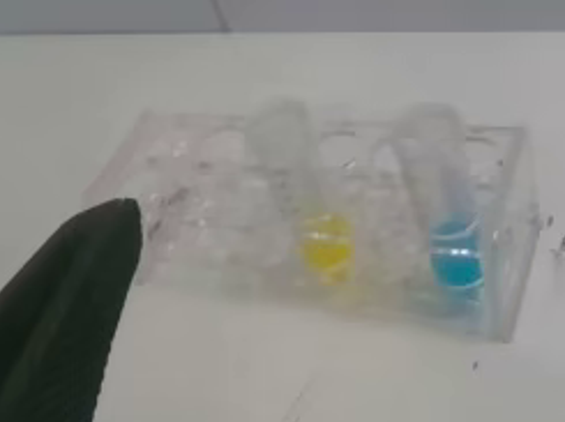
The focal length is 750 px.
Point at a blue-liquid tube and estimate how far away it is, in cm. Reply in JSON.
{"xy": [434, 185], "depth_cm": 32.8}
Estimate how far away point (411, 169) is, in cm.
32.4
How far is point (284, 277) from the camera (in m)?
0.446
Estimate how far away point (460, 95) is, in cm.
50.9
